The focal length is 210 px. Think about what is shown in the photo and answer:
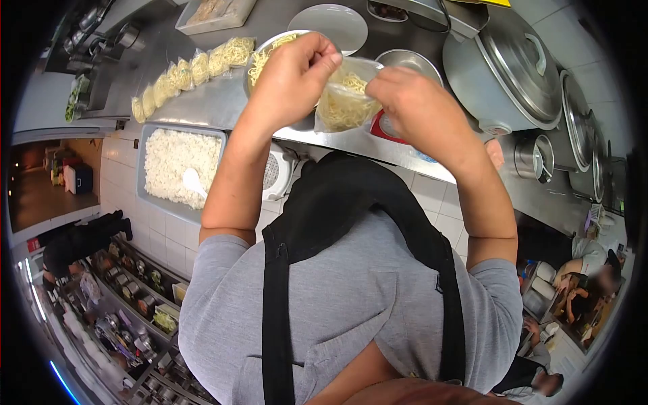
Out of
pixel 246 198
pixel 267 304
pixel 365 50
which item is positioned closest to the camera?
pixel 267 304

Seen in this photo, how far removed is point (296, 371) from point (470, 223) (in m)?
0.350

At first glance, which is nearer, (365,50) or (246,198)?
(246,198)

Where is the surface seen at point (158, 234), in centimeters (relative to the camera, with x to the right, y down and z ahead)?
(-182.8, 38.7, 171.1)

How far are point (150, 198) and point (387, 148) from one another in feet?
3.934

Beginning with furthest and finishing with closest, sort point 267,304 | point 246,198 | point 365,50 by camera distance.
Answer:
point 365,50
point 246,198
point 267,304

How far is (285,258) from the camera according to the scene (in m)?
0.221

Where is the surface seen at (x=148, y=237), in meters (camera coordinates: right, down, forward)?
(-2.067, 0.445, 1.745)

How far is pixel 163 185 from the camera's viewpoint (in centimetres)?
85.3

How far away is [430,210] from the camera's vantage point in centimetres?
150.6

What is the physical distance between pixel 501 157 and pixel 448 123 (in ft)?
2.101

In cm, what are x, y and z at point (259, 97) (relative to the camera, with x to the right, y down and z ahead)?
(-6.8, -10.7, 19.3)

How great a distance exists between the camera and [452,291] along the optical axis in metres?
0.189

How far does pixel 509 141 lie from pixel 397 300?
84.8 cm

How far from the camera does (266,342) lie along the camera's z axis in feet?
0.481

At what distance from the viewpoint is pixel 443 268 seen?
8.54 inches

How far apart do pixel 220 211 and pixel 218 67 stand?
0.576 m

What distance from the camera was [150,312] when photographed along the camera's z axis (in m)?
1.061

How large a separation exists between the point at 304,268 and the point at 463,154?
0.219 meters

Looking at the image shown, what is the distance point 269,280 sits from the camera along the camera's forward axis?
0.201m

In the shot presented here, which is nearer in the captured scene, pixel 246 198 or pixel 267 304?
pixel 267 304

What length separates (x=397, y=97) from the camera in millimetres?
189
